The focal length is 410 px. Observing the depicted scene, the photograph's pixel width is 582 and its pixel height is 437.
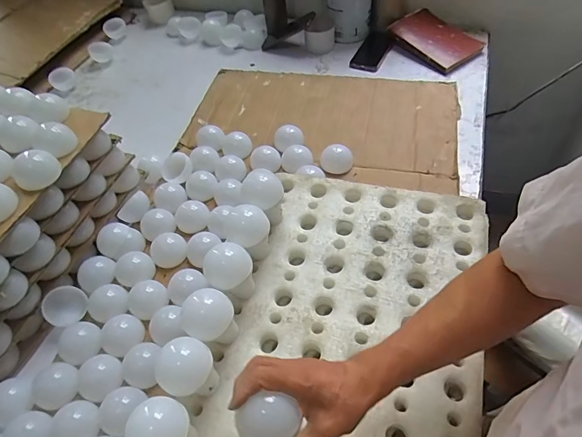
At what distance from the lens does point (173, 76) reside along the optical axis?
113.0 centimetres

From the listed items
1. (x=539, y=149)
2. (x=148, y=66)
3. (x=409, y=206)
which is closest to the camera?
(x=409, y=206)

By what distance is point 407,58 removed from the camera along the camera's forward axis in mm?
1039

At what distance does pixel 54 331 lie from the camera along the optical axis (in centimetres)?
67.2

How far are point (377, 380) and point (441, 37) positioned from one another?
944 millimetres

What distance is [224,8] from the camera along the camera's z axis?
1265mm

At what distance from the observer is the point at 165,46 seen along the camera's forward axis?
3.920ft

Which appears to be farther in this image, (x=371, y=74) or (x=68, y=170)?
(x=371, y=74)

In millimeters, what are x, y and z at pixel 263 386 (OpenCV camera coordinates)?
(-26, 159, 388)

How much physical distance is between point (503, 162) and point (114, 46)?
1286 millimetres

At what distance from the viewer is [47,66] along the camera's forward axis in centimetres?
110.5

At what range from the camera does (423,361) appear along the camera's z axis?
15.97 inches

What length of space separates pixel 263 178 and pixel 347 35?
0.663 metres

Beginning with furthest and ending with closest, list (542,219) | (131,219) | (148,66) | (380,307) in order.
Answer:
(148,66) > (131,219) > (380,307) > (542,219)

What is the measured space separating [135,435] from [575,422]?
1.304ft

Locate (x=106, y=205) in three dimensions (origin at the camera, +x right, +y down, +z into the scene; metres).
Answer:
(-0.353, -0.025, 0.783)

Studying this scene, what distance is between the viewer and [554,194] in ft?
1.150

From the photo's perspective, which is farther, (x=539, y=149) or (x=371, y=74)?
(x=539, y=149)

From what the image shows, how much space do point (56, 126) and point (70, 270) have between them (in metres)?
0.247

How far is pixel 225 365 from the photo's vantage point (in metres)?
0.552

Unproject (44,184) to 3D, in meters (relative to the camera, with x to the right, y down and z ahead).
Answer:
(-0.379, -0.052, 0.632)

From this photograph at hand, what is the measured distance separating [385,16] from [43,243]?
99.0 cm
